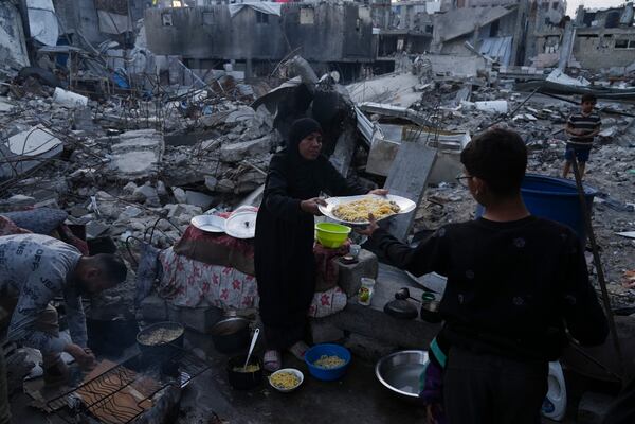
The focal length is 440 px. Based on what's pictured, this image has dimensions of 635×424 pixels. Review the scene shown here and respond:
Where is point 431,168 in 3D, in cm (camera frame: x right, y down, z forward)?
(178, -69, 683)

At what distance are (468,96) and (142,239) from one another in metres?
17.2

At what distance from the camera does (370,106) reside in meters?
11.9

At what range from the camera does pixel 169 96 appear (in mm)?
18938

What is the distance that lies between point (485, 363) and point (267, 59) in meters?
33.6

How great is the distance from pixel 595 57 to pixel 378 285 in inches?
1302

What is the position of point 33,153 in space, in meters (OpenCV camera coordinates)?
(-5.63, -1.16, 8.68)

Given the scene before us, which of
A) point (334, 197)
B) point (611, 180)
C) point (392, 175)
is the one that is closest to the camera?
point (334, 197)

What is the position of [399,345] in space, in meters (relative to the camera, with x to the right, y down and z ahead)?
(0.73, 1.18, 3.89)

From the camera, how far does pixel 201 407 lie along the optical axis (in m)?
3.51

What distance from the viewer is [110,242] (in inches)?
204

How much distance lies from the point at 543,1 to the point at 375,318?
4207cm

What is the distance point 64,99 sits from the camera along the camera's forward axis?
707 inches

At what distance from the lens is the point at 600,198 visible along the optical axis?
7887mm

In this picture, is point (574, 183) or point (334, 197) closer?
point (334, 197)

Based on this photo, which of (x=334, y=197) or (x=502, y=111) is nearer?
(x=334, y=197)

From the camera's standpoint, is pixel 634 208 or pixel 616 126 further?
pixel 616 126

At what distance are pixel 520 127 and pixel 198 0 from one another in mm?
39045

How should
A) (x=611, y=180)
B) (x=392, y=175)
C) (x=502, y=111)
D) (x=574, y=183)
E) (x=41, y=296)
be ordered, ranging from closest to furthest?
1. (x=41, y=296)
2. (x=574, y=183)
3. (x=392, y=175)
4. (x=611, y=180)
5. (x=502, y=111)

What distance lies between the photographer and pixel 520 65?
36031 millimetres

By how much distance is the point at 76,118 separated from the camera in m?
13.8

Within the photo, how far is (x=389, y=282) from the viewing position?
4469 millimetres

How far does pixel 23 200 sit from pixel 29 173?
89.9 inches
